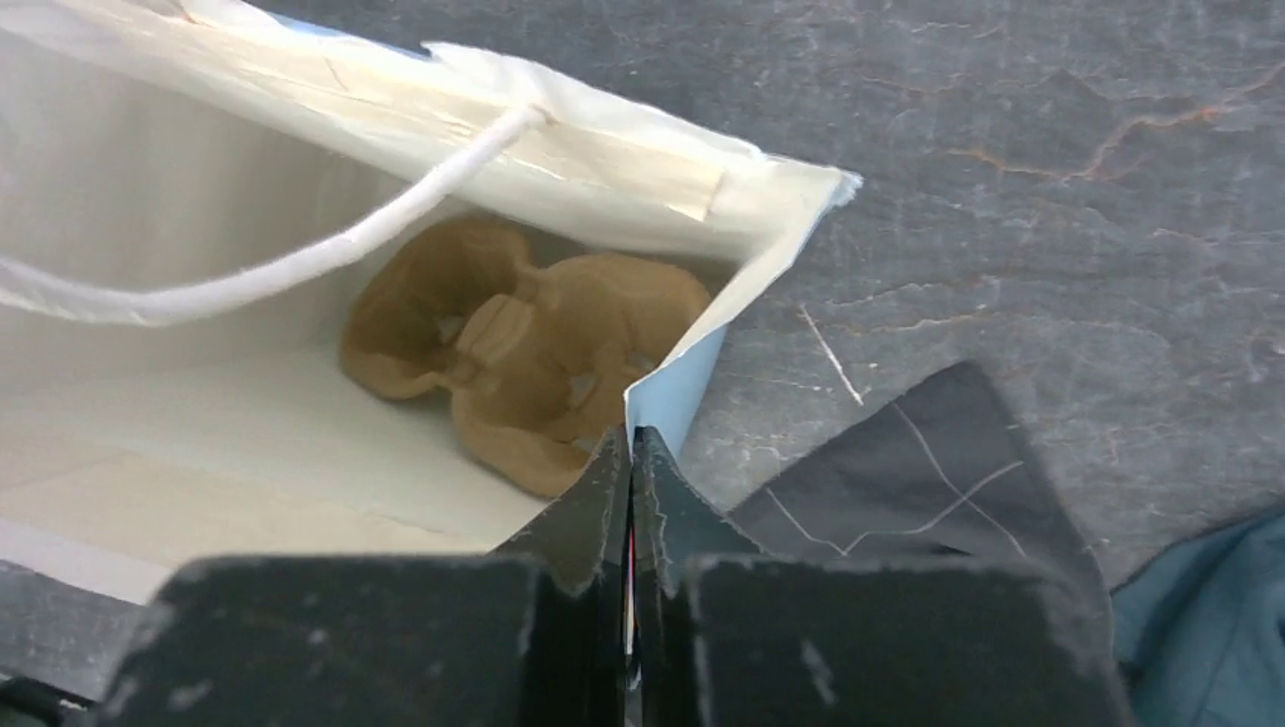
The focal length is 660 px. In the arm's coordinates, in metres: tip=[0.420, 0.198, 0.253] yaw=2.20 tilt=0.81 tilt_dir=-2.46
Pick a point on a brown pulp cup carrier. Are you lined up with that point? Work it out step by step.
Brown pulp cup carrier: at (537, 340)
Where the gripper would land if lowered straight down: (661, 361)
Offset right in the picture ≈ -0.051 m
Offset up in the picture ≈ 0.017 m
Picture right, in the arm's axes = (cos(yaw), sin(yaw)) = (cos(2.20), sin(2.20)) = (-0.589, 0.808)
Picture up, in the arm's axes = (-sin(yaw), cos(yaw)) = (-0.808, -0.589)
Move = offset right × picture right + offset up × picture up = -0.051 × (-0.589, 0.808) + 0.017 × (-0.808, -0.589) = (0.016, -0.051) m
New position = tip + move = (0.420, 0.198) + (0.016, -0.051) = (0.436, 0.147) m
Length of the move = √(0.016² + (-0.051)²) = 0.053 m
Lined up (within 0.02 m)? 0.053 ≥ 0.02, so no
